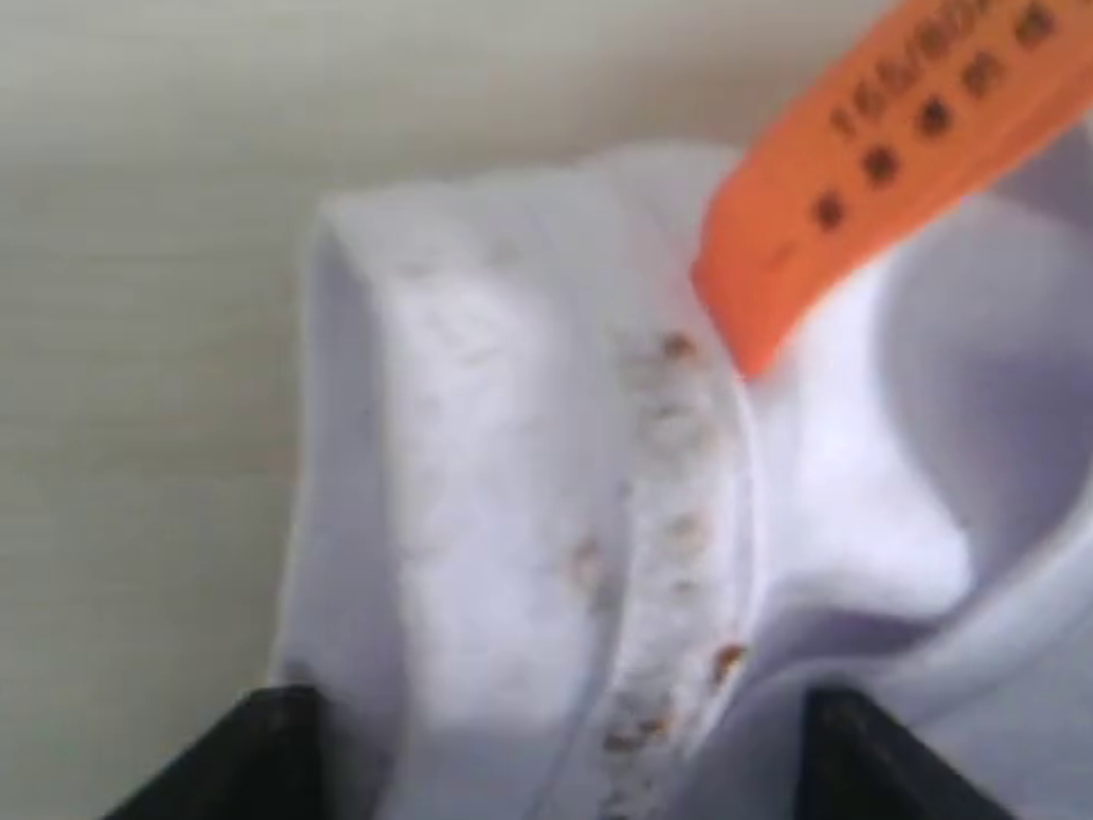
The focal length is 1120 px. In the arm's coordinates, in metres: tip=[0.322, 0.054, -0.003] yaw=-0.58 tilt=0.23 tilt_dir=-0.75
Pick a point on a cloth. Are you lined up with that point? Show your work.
Cloth: pixel (1044, 431)
Spot straight below the gripper: (571, 772)
Offset right in the picture ≈ 0.045 m
Offset up in the picture ≈ 0.038 m
Picture right, in the arm's axes = (cos(yaw), sin(yaw)) = (cos(-0.58), sin(-0.58)) = (0.836, -0.548)
Picture up, in the arm's axes = (-sin(yaw), cos(yaw)) = (0.548, 0.836)
Move = offset right × picture right + offset up × picture up = 0.045 × (0.836, -0.548) + 0.038 × (0.548, 0.836) = (0.058, 0.007) m
Goal = tip + move = (0.322, 0.054) + (0.058, 0.007) = (0.380, 0.061) m
Length of the move = √(0.058² + 0.007²) = 0.058 m
Lined up (within 0.02 m)? 0.058 ≥ 0.02, so no
